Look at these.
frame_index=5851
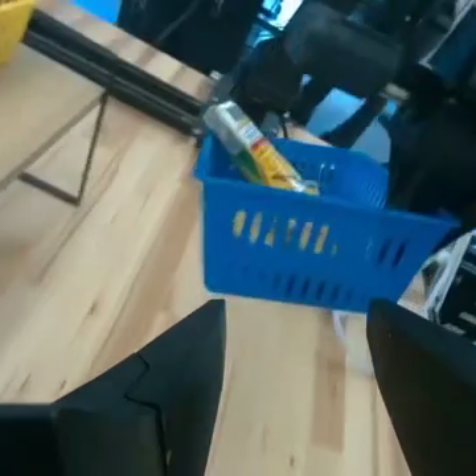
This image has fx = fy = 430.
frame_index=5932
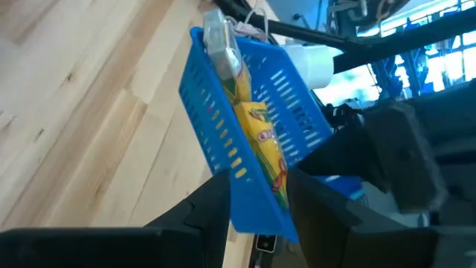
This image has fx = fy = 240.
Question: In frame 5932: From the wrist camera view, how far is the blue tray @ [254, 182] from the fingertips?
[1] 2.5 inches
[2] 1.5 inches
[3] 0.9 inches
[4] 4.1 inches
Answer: 2

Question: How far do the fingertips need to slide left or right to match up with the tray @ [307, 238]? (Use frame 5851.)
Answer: right by 0.3 inches

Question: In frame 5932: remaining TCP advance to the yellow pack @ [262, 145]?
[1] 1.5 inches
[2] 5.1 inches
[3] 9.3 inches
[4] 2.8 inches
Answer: 4

